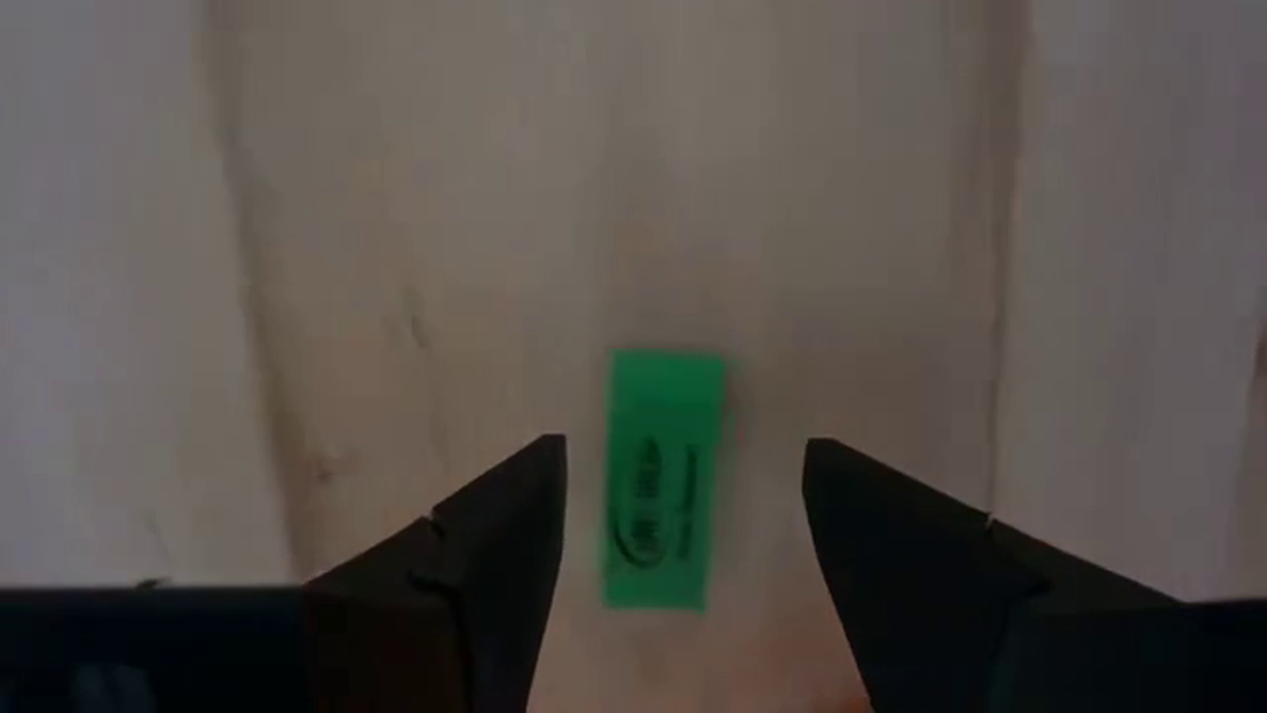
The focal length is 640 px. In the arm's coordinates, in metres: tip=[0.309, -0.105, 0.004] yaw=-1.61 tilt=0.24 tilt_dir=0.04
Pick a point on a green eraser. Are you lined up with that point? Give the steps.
Green eraser: pixel (664, 504)
Going straight down, the gripper lands at: (692, 455)
Error right in the image ≈ -0.006 m
Error up in the image ≈ -0.009 m
Image right, in the arm's axes = (cos(yaw), sin(yaw)) = (cos(-1.61), sin(-1.61)) = (-0.039, -0.999)
Image up, in the arm's axes = (-sin(yaw), cos(yaw)) = (0.999, -0.039)
Move = error right × image right + error up × image up = -0.006 × (-0.039, -0.999) + (-0.009) × (0.999, -0.039) = (-0.009, 0.006) m
New position = tip + move = (0.309, -0.105) + (-0.009, 0.006) = (0.300, -0.099) m
Length of the move = √((-0.009)² + 0.006²) = 0.011 m
Lined up (within 0.02 m)? 0.011 < 0.02, so yes
